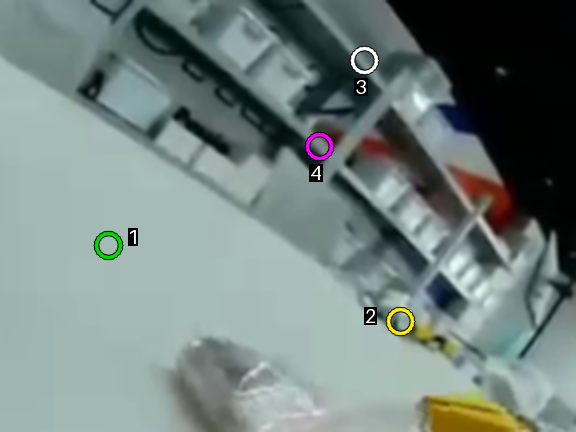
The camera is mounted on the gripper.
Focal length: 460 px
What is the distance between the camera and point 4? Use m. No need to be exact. 2.8 metres
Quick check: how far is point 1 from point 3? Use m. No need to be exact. 2.7 metres
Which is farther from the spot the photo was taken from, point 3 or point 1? point 3
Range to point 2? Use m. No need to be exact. 1.1 metres
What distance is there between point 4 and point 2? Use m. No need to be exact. 1.8 metres
